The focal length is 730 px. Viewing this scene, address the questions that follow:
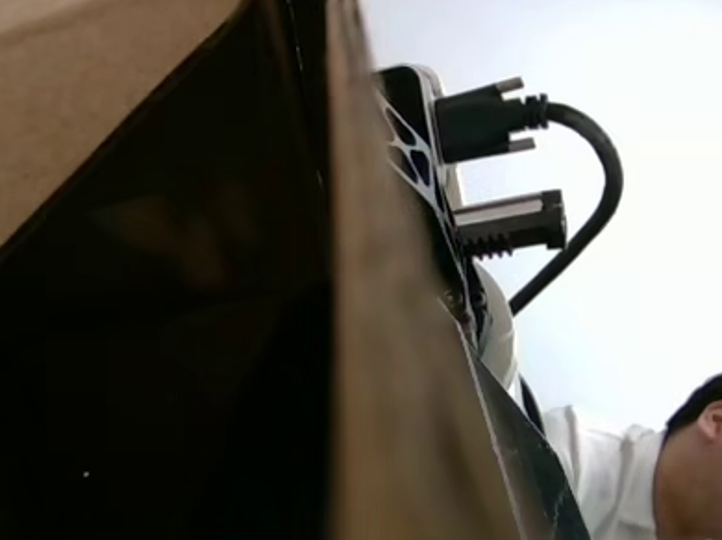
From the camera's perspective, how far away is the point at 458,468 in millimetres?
52

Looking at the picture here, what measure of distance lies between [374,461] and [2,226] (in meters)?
0.032

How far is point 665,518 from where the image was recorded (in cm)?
103.1

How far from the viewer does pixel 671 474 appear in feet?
3.384

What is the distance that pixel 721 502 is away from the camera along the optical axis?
995mm

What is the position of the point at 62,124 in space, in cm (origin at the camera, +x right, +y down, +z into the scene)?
(-2.3, -1.1, 5.4)

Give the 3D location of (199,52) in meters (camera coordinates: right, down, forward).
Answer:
(-0.013, -0.017, 0.055)

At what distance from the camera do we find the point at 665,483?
103.4cm

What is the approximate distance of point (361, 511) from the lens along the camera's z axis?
5.0 cm

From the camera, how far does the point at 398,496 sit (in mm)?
50

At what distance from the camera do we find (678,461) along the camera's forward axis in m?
1.032

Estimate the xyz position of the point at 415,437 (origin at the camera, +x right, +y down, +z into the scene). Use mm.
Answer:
(4, 12, 56)

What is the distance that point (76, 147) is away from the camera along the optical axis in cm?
5.2
